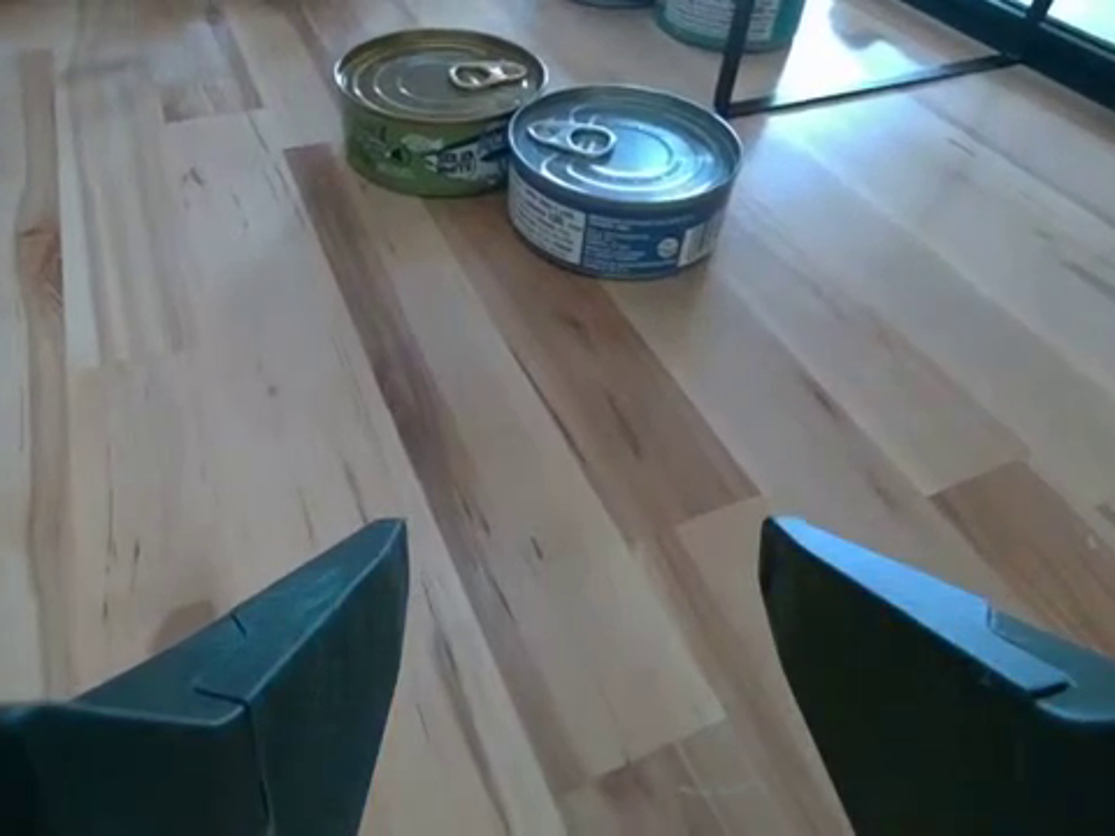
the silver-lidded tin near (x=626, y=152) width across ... 7.8 cm
